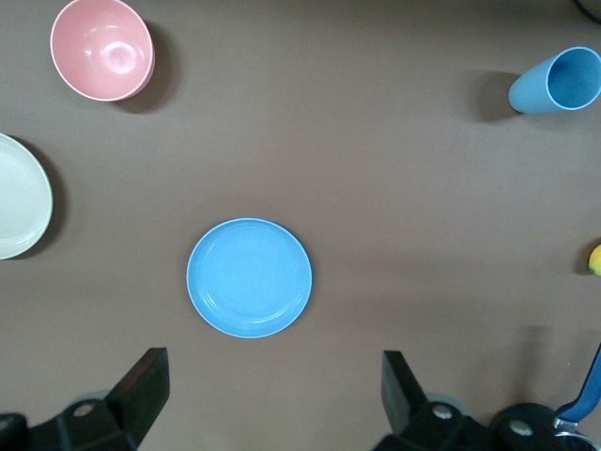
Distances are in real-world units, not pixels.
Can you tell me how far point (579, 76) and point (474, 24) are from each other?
0.539 feet

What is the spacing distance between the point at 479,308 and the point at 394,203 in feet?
0.79

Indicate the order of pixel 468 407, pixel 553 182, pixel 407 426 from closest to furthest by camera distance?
1. pixel 407 426
2. pixel 553 182
3. pixel 468 407

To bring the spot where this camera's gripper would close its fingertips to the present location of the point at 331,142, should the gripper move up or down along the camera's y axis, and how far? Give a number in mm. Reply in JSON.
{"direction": "up", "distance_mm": 192}

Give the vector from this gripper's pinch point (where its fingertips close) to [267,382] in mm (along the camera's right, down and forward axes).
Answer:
(-52, 213, 470)

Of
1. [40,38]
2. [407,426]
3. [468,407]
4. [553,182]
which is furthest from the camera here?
[468,407]

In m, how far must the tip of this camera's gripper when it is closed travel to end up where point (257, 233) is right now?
0.43

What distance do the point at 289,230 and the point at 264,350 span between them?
214 mm

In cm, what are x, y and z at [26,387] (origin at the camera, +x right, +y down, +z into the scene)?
(-47.6, 27.7, 62.1)

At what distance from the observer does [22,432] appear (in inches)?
3.93

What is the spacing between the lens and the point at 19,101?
545 millimetres

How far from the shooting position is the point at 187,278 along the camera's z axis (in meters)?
0.58

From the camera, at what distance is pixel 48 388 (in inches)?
24.53

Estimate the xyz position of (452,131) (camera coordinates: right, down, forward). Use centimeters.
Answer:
(23.6, -15.1, 57.1)

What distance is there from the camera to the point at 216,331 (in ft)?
2.02

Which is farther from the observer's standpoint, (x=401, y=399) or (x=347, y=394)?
(x=347, y=394)

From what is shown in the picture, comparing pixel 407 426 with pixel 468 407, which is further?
pixel 468 407

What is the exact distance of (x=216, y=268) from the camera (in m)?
0.59

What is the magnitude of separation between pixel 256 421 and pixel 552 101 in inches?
26.72

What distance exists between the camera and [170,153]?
56.5 cm

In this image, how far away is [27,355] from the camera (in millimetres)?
612

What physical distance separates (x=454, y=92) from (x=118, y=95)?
50.3 cm

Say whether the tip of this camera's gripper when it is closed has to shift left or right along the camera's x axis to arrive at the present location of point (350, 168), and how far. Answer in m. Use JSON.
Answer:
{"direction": "right", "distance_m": 0.087}

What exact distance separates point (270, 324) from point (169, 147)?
12.86 inches

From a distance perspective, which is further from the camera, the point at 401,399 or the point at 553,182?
the point at 553,182

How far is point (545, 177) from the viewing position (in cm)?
58.7

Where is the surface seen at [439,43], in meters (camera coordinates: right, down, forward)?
(0.209, -0.279, 0.549)
